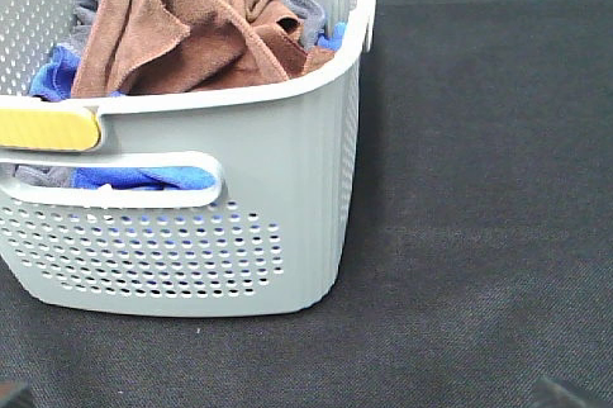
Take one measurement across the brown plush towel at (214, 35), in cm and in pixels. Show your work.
Real size ≈ 17.9 cm
Endpoints: (86, 42), (304, 31)
Apparent size = √((304 − 86)² + (42 − 31)²) = 218 px
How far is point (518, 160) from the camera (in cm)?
51.0
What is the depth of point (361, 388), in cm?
39.1
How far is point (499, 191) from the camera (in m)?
0.489
